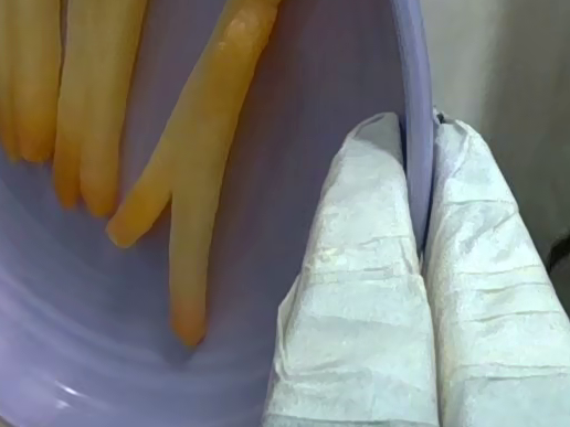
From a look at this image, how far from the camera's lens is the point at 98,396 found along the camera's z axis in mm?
202

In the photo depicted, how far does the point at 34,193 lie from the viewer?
20.9cm

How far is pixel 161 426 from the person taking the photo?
0.629ft

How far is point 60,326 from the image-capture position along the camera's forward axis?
8.30 inches

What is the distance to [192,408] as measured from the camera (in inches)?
7.47

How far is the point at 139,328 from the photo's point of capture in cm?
20.2

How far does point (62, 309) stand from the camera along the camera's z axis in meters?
0.211

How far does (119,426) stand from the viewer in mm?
196

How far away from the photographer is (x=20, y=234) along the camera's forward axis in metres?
0.214
